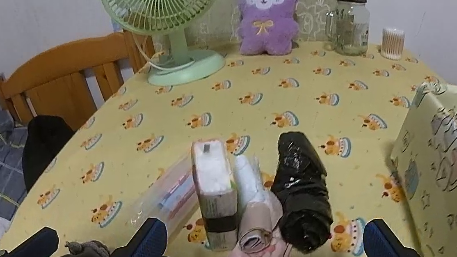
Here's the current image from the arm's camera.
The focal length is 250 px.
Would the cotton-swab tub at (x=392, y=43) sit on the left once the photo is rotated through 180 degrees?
yes
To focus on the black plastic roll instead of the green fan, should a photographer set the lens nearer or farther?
nearer
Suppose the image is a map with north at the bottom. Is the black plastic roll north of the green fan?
yes
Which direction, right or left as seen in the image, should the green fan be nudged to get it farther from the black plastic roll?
left
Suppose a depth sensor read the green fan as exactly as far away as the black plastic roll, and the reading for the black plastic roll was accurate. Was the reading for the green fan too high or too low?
too low
